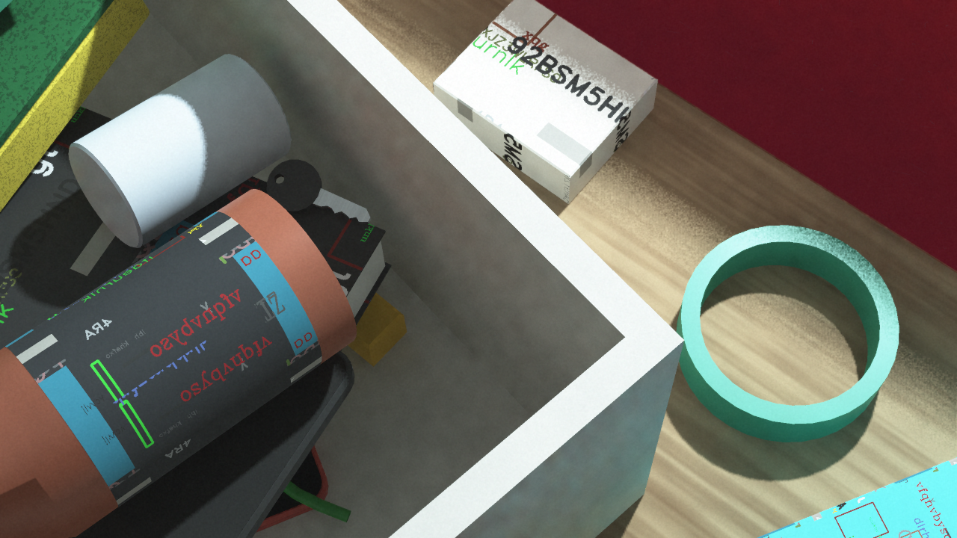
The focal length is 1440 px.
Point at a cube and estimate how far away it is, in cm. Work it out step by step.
Pixel: (378, 330)
Edges: (358, 353), (394, 308)
Size in the image = sqrt((394 - 358)^2 + (353 - 308)^2) = 58 px
Physical size: about 2.5 cm
Distance = focal length * physical size / size in the image = 1440 * 2.5 / 58 = 62.1 cm
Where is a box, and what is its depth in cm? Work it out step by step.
Pixel: (546, 96)
Edges: (481, 32), (614, 150)
Size in the image = sqrt((614 - 481)^2 + (150 - 32)^2) = 178 px
Physical size: about 8.4 cm
Distance = focal length * physical size / size in the image = 1440 * 8.4 / 178 = 68.0 cm
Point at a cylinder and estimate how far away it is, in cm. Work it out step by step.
Pixel: (180, 149)
Edges: (90, 204), (273, 94)
Size in the image = sqrt((273 - 90)^2 + (204 - 94)^2) = 214 px
Physical size: about 8.3 cm
Distance = focal length * physical size / size in the image = 1440 * 8.3 / 214 = 55.9 cm
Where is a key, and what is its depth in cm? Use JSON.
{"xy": [308, 191], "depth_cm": 56.6}
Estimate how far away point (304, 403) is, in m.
0.52
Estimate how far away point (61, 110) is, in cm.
57.3
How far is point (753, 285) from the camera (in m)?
0.65
